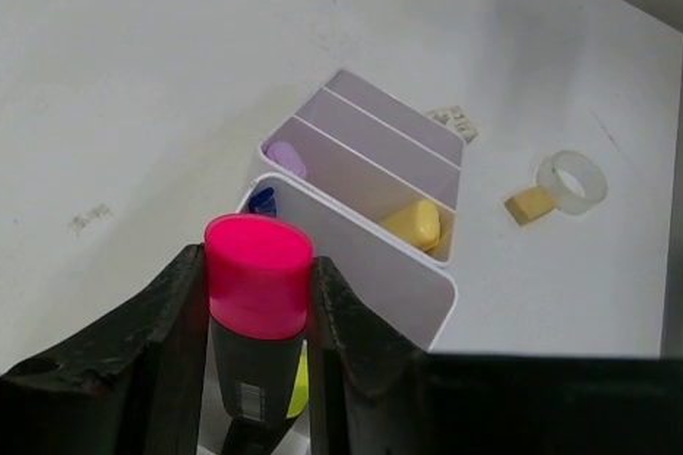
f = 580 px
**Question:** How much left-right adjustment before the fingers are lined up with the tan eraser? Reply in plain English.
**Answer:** The left/right gap between the gripper fingers and the tan eraser measures 19.3 cm to the right.

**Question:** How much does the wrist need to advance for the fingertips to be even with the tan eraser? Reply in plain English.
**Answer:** Looking down the gripper's axis, the fingertips are behind the tan eraser by 19.5 cm.

